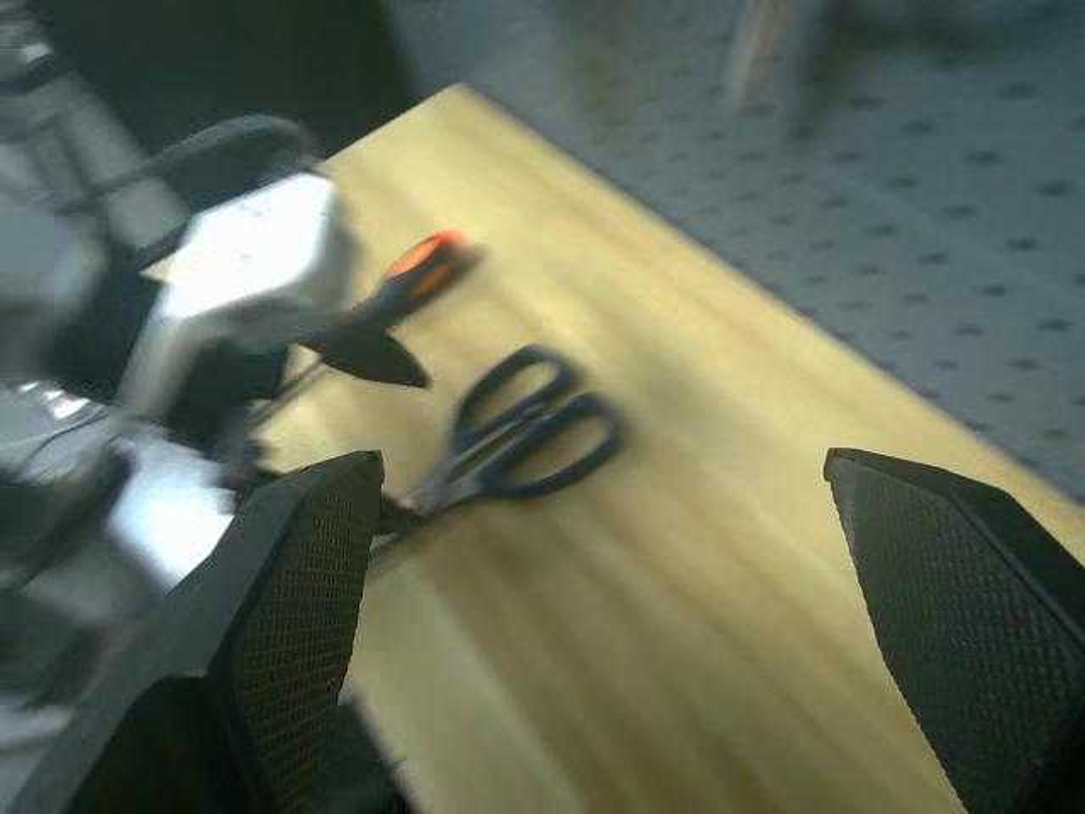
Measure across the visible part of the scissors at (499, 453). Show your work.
Physical size ~ 12.6 cm
Endpoints: (381, 549), (573, 395)
Apparent size = sqrt((573 - 381)**2 + (549 - 395)**2) = 246 px
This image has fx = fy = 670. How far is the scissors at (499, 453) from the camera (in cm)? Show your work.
Distance = focal length * physical size / apparent size = 670 * 12.6 / 246 = 34.3 cm
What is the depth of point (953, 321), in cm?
27.3
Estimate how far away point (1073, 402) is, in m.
0.252
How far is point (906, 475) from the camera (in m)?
0.085
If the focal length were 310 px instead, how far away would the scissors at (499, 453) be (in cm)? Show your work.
Distance = focal length * physical size / apparent size = 310 * 12.6 / 246 = 15.9 cm
